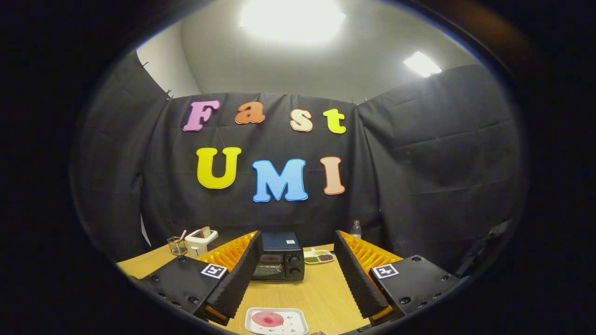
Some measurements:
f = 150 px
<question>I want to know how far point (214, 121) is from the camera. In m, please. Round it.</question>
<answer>It's roughly 0.96 m from the lens.</answer>
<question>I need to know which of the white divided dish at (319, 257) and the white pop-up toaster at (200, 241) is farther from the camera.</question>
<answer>The white divided dish is further.</answer>
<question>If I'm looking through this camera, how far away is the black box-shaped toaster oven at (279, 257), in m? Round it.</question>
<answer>Looks like 0.43 m.</answer>
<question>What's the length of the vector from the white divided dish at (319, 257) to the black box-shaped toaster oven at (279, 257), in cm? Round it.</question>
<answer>Roughly 30 cm.</answer>
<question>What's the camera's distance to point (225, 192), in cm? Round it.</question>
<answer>88 cm from the camera.</answer>
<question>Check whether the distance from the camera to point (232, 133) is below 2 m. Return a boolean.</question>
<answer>true</answer>
